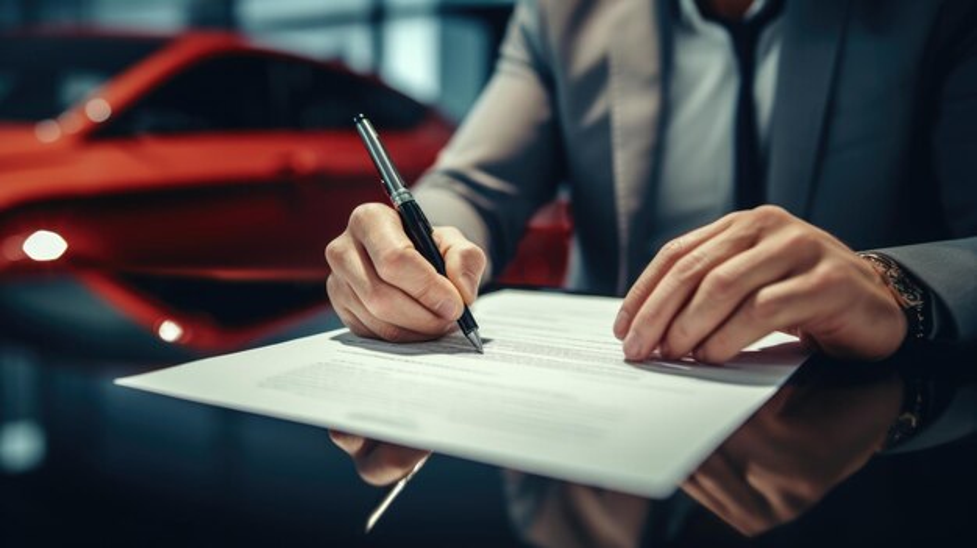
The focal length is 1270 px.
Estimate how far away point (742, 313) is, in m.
0.58
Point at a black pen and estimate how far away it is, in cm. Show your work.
Location: (409, 214)
Opposite edges: (359, 114), (481, 352)
Span in the image = √((481 − 359)² + (352 − 114)²) = 267 px
Physical span ≈ 14.0 cm
Depth = focal length × physical span ÷ span in the image = 1270 × 14.0 ÷ 267 = 66.6 cm
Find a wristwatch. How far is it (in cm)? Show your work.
Location: (902, 292)
Opposite edges: (874, 252), (927, 333)
Span in the image = √((927 − 874)² + (333 − 252)²) = 97 px
Physical span ≈ 4.9 cm
Depth = focal length × physical span ÷ span in the image = 1270 × 4.9 ÷ 97 = 64.2 cm
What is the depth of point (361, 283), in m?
0.64
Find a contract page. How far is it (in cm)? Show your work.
Location: (506, 394)
Opposite edges: (117, 380), (773, 394)
Span in the image = √((773 − 117)² + (394 − 380)²) = 656 px
Physical span ≈ 28.3 cm
Depth = focal length × physical span ÷ span in the image = 1270 × 28.3 ÷ 656 = 54.8 cm
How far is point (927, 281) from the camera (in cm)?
64.2
